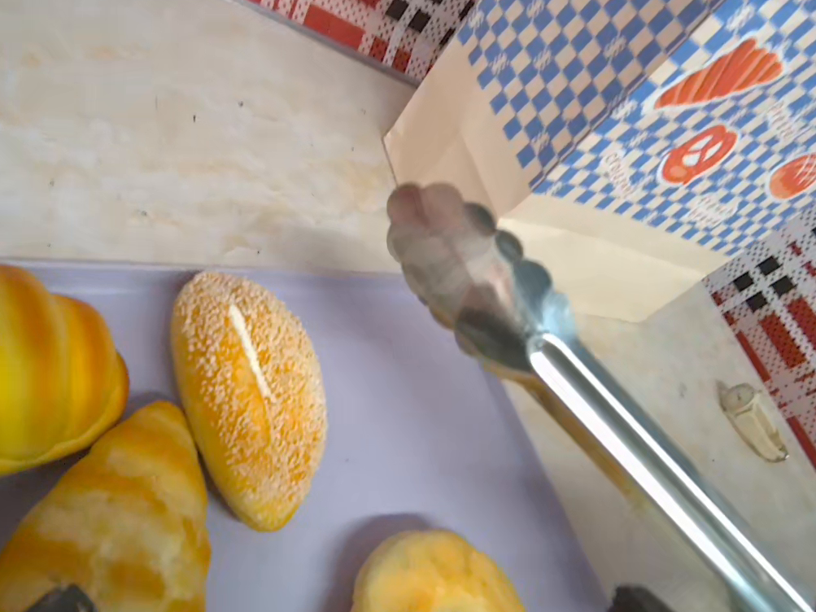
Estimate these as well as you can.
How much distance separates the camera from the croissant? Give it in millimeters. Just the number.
166
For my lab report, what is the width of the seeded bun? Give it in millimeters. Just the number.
58
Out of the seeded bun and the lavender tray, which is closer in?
seeded bun
